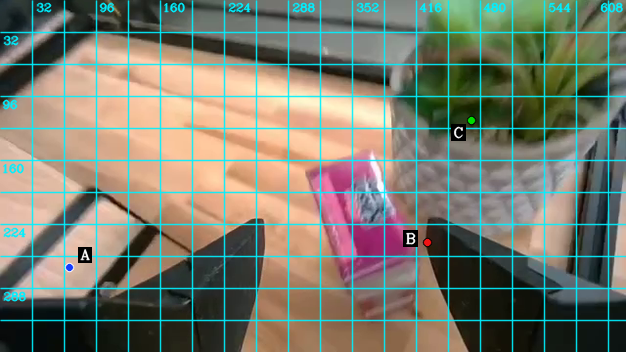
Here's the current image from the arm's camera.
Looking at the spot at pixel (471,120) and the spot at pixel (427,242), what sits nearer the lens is the spot at pixel (427,242).
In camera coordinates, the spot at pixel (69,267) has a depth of 0.344 meters.
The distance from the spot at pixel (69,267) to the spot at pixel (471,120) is 0.417 meters.
